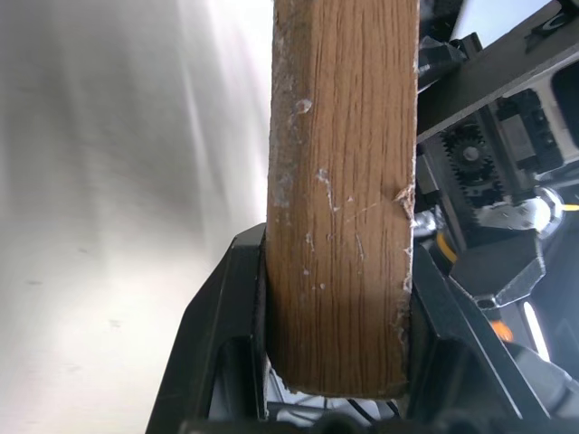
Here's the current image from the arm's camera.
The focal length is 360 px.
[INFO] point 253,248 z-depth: 7.7cm
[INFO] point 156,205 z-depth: 17.2cm
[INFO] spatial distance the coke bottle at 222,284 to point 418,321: not found
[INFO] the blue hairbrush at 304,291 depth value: blue hairbrush not found
